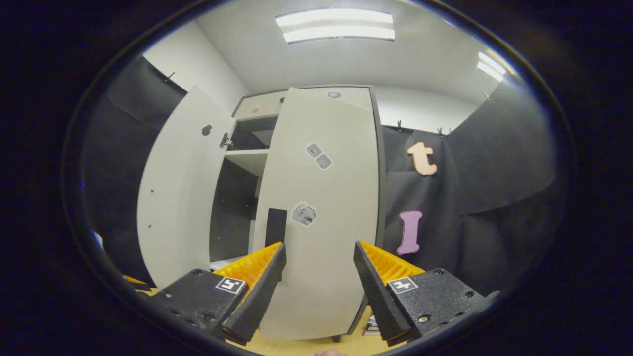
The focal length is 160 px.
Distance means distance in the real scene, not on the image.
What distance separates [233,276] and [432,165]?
1.150 m

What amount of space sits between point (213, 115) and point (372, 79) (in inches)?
85.59

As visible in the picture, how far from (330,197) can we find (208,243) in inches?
17.17

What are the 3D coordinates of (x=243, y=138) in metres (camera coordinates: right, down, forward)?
(-0.308, -0.204, 0.585)

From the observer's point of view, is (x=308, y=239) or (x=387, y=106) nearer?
(x=308, y=239)

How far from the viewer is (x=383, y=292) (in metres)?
0.062

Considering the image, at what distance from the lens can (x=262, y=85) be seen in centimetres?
183.9

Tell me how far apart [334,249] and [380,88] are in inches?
86.89

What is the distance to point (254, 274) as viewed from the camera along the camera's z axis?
0.085m

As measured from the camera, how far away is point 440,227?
0.722 m

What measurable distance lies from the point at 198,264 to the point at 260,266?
1.482ft

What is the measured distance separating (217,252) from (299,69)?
228.7cm

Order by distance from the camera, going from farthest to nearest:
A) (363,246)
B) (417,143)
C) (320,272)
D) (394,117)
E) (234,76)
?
1. (234,76)
2. (394,117)
3. (417,143)
4. (320,272)
5. (363,246)

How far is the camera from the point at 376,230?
32.8cm

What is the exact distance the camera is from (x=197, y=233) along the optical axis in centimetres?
35.1

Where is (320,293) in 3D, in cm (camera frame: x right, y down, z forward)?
(0.7, 29.9, 28.5)

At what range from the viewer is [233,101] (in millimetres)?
1689

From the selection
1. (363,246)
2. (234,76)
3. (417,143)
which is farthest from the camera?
(234,76)

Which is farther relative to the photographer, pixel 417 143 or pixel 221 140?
pixel 417 143

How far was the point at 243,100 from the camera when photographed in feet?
1.863

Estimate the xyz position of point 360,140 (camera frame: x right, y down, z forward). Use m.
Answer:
(0.114, -0.125, 0.393)

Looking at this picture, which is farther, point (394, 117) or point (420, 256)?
point (394, 117)

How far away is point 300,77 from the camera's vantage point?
5.654ft
